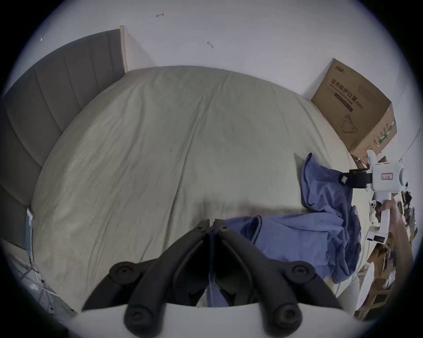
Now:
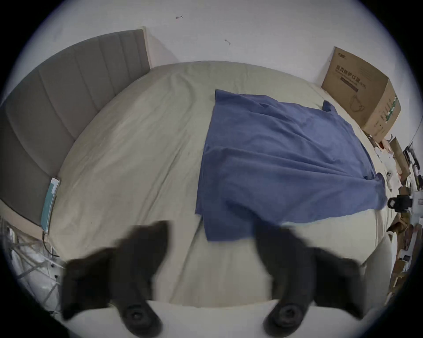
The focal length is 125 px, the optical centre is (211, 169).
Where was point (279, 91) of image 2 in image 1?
[256, 114]
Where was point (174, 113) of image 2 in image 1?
[112, 159]
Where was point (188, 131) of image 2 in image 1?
[119, 193]
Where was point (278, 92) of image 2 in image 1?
[254, 116]
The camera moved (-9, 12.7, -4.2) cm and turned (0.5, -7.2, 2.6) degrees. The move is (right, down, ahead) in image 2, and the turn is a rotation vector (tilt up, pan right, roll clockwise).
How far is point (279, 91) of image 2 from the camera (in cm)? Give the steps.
Same point in image 1: (256, 114)
Lens distortion: too large to triangulate
Estimated depth ≈ 38.9 cm
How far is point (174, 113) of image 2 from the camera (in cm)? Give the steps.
Same point in image 1: (112, 159)
Lens distortion: too large to triangulate
Estimated depth ≈ 27.8 cm
